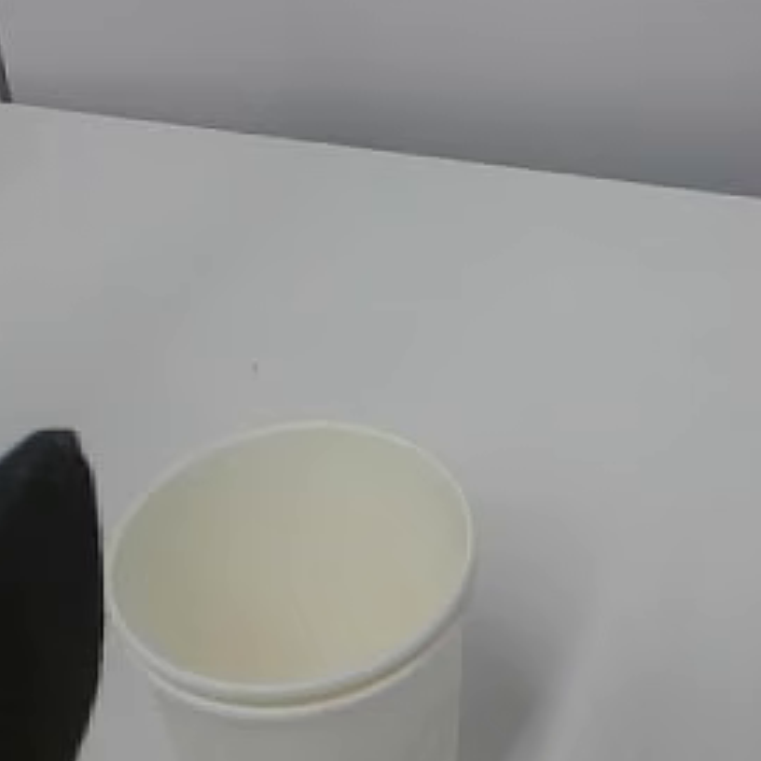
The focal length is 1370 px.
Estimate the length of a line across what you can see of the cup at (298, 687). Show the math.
Physical span ≈ 6.0 cm
Edge pixels: (175, 741), (460, 617)
Span in the image = √((460 − 175)² + (741 − 617)²) = 311 px
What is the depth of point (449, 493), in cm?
28.7
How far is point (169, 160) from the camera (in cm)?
61.1
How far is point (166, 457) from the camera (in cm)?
43.9
